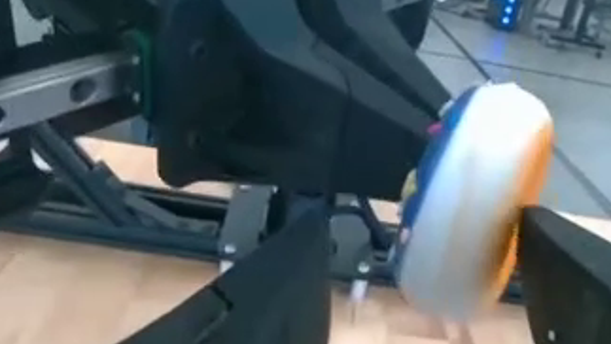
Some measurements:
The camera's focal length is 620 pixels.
less depth (point (585, 50) vs point (110, 176)): point (110, 176)
d(point (139, 108), point (386, 61)) (centimetres): 6.4
closest between point (307, 0) and point (572, 89): point (307, 0)
closer to camera (point (139, 108) vs point (449, 197)): point (449, 197)
point (386, 61) range from camera (centimetres): 15.6
